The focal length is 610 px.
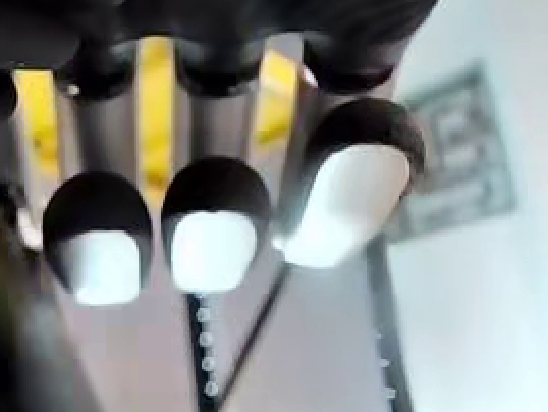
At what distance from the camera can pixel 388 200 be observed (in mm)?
115

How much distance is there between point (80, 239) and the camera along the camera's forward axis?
10.6cm

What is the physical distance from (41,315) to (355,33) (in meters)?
0.065

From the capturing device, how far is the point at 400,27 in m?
0.096

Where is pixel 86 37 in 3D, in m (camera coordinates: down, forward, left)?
(-0.021, 0.078, 0.024)

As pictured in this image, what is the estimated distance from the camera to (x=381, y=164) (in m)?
0.109

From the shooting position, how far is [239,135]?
0.380 feet

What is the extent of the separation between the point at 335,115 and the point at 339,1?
0.080ft

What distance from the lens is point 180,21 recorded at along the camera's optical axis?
0.083 metres

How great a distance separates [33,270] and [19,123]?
2.8cm

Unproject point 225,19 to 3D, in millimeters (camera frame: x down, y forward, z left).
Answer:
(-24, 84, 7)

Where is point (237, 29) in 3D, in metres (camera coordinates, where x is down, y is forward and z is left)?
(-0.023, 0.087, 0.005)

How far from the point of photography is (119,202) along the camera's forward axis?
0.110m

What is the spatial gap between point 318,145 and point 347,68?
14mm

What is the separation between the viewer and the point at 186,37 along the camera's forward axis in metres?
0.089

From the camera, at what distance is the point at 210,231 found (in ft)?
0.376
